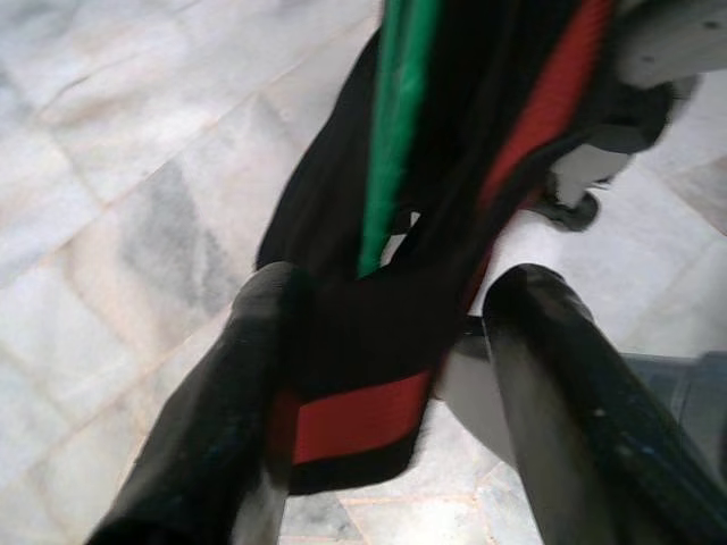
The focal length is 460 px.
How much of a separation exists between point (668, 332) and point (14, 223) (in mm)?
1067

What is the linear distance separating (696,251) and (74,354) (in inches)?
39.90

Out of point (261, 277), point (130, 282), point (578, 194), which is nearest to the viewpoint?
point (261, 277)

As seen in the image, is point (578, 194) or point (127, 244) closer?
point (578, 194)

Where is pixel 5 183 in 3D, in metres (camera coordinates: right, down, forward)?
(-0.600, -0.150, 0.748)

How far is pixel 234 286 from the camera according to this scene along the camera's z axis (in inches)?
28.63

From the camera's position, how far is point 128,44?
0.78m

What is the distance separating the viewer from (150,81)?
30.05 inches

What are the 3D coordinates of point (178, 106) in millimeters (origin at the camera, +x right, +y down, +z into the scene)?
(-313, -280, 756)

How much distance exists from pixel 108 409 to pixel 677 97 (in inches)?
32.61

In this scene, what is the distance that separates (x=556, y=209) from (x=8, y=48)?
3.154 feet

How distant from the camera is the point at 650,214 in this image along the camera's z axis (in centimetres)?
73.7

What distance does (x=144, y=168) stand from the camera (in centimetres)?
74.5

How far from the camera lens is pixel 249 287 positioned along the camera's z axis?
88mm

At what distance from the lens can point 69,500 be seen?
0.71m

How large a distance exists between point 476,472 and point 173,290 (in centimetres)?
54.9

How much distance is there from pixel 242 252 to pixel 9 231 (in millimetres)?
389

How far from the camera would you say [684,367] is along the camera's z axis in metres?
0.15

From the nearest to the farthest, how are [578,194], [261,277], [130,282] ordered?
[261,277] < [578,194] < [130,282]

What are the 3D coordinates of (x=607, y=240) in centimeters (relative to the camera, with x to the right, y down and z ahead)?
(38.5, -5.4, 73.0)

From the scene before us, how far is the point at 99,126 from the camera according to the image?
756 mm

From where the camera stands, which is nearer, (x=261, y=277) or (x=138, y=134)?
(x=261, y=277)
